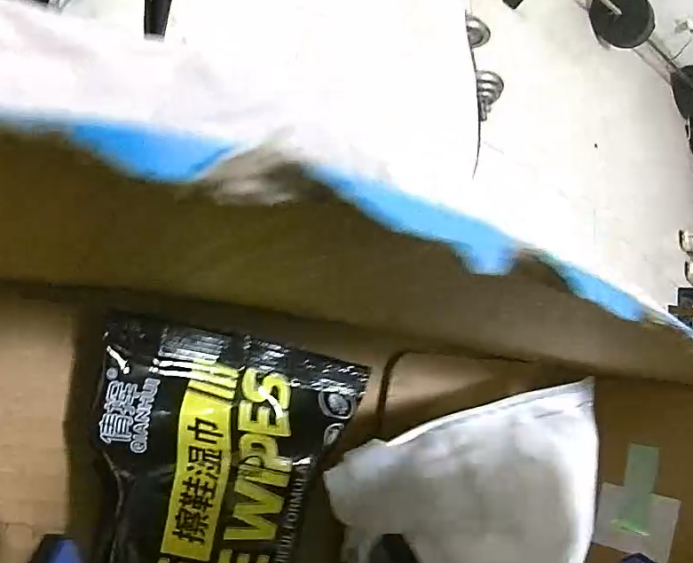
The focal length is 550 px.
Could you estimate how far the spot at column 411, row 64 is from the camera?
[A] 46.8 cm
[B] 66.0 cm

B

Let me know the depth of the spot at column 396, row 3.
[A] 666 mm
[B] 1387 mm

A

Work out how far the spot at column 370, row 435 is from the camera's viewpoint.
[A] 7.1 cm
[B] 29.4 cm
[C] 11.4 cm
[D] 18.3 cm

D

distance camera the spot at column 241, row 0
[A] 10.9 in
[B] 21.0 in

B

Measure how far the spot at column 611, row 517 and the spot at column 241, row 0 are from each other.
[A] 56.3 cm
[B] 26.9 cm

A

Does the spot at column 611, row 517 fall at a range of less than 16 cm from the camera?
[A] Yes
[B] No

B

